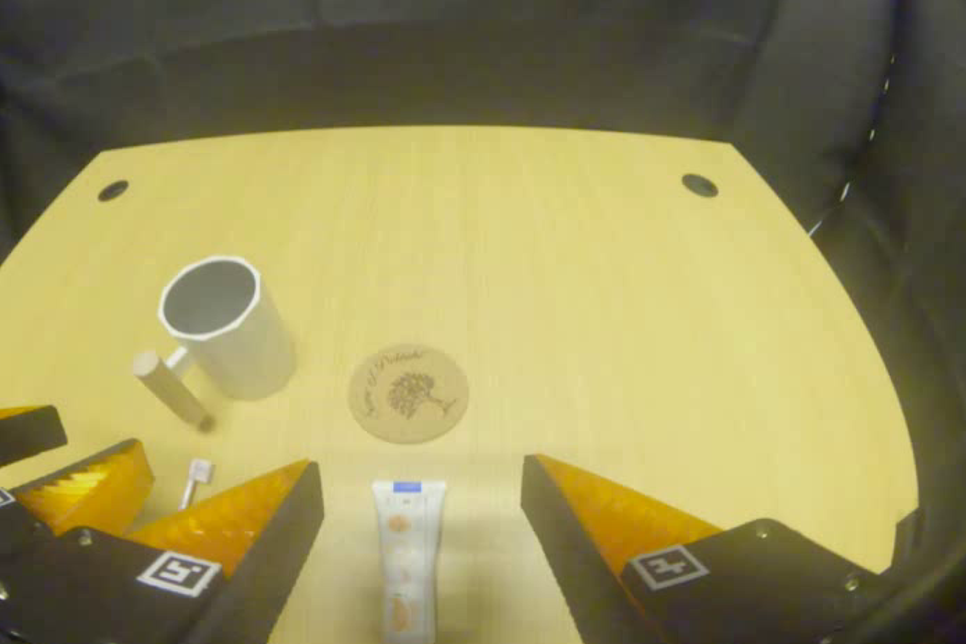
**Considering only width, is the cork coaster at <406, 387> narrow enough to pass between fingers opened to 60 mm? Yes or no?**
no

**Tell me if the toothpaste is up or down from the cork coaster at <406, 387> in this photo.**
down

